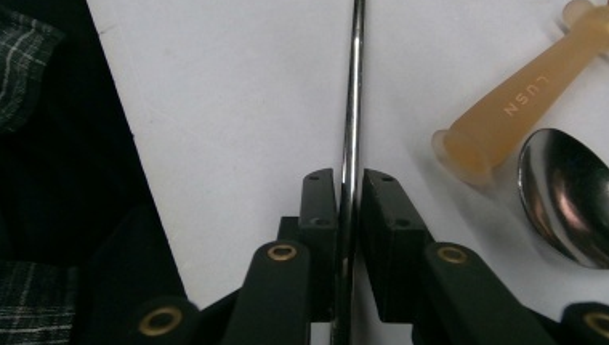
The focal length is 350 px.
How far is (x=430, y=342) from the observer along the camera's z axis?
63 mm

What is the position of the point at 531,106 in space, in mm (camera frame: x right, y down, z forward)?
(68, -20, 102)

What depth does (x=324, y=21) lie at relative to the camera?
136 mm

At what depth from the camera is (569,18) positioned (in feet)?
0.40

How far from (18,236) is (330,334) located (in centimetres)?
19.5

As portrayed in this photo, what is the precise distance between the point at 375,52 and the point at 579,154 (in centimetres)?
7.3

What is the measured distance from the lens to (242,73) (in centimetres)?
13.2

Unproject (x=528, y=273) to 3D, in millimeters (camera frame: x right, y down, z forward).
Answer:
(67, 30, 102)

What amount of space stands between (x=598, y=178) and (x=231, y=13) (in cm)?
13.8

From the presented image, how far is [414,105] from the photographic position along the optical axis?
0.12 m

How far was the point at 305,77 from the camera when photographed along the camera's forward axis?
12.9 centimetres

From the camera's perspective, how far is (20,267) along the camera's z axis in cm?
18.1

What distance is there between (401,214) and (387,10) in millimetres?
95

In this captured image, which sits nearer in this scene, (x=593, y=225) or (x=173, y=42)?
(x=593, y=225)

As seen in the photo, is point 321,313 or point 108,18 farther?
point 108,18

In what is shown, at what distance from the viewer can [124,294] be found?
0.20 metres

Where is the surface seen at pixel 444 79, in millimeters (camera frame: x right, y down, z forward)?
(51, -34, 124)

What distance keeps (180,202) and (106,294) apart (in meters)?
0.12

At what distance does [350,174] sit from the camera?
0.342 ft

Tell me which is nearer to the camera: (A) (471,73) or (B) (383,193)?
(B) (383,193)

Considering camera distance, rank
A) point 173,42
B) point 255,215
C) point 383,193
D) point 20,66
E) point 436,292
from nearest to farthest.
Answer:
1. point 436,292
2. point 383,193
3. point 255,215
4. point 173,42
5. point 20,66

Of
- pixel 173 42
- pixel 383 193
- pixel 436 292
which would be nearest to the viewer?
pixel 436 292

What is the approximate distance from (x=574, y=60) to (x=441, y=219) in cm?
6.8
